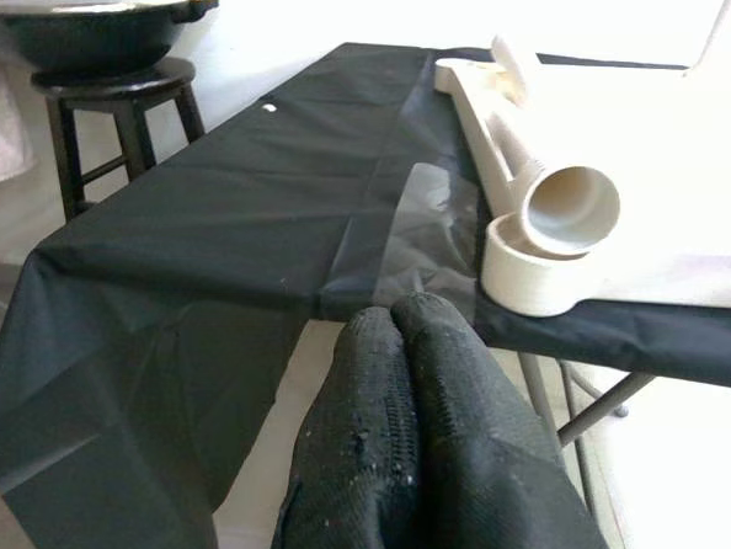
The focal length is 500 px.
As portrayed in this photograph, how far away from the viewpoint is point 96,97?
0.81m

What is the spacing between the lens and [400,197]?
0.38 meters

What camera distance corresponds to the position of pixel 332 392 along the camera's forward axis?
6.9cm

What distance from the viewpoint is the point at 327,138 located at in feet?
1.58

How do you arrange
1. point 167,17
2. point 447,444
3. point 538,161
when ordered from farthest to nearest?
point 167,17
point 538,161
point 447,444

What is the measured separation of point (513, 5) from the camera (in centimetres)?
87.9

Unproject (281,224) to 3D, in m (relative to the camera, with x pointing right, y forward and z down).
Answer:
(-0.057, 0.338, -0.034)

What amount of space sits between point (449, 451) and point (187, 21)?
93.1 centimetres

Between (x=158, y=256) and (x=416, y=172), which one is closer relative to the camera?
(x=158, y=256)

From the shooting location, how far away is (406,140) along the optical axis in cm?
47.5

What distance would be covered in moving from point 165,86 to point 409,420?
92.7 centimetres

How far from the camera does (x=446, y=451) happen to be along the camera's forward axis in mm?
61

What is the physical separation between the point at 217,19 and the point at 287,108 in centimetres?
54.3

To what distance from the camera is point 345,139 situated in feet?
1.58

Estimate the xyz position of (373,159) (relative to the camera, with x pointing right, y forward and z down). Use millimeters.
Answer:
(7, 438, -101)

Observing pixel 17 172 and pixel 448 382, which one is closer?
pixel 448 382

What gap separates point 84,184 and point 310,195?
0.80m

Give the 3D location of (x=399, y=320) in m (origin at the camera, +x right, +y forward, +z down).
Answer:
(0.006, 0.086, 0.008)

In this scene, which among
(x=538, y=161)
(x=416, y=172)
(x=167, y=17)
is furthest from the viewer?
(x=167, y=17)

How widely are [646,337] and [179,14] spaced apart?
836mm

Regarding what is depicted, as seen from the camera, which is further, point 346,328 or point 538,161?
point 538,161

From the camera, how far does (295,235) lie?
321mm

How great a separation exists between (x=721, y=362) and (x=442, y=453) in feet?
0.87
